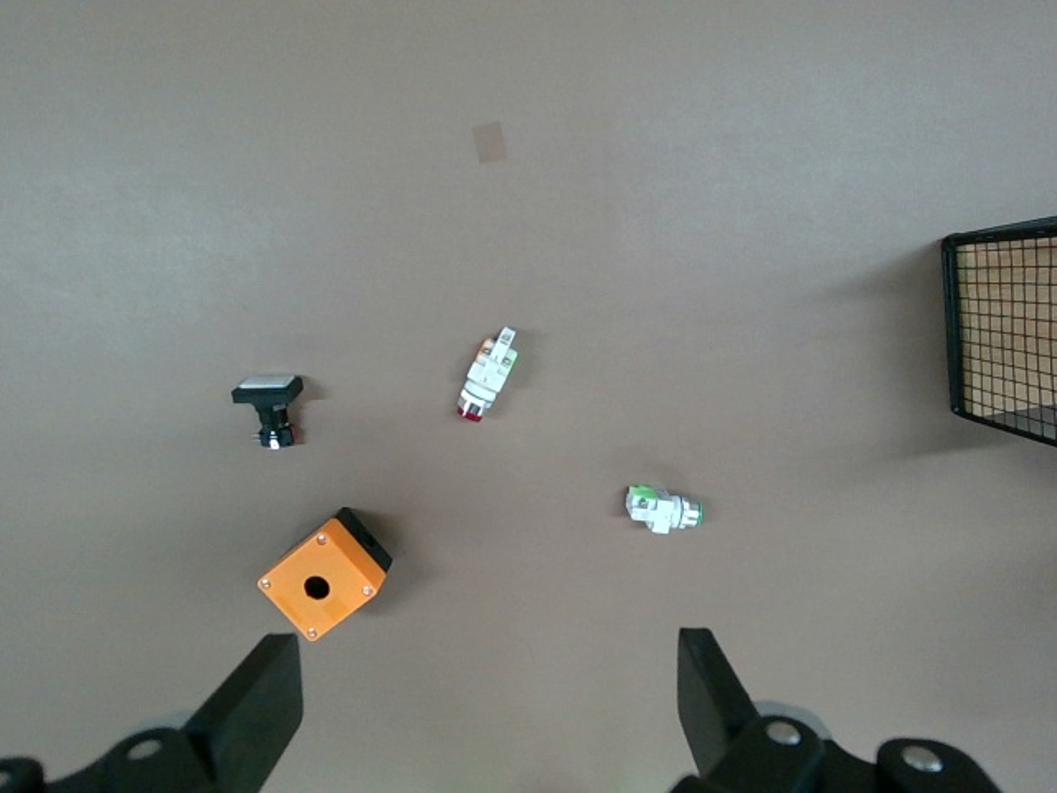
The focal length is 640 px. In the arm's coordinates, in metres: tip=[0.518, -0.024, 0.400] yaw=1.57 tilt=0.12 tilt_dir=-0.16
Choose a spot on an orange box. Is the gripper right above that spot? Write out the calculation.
Orange box: at (336, 570)
Going straight down, the gripper lands at: (530, 381)
Gap right in the image ≈ -0.163 m
Gap up in the image ≈ -0.146 m
Image right, in the arm's axes = (cos(yaw), sin(yaw)) = (cos(1.57), sin(1.57)) = (0.001, 1.000)
Image up, in the arm's axes = (-sin(yaw), cos(yaw)) = (-1.000, 0.001)
Move = gap right * image right + gap up * image up = -0.163 * (0.001, 1.000) + (-0.146) * (-1.000, 0.001) = (0.146, -0.163) m
Target = tip + move = (0.518, -0.024) + (0.146, -0.163) = (0.664, -0.187) m
Length of the move = sqrt(0.146^2 + (-0.163)^2) = 0.219 m
Lined up (within 0.02 m)? 0.219 >= 0.02, so no
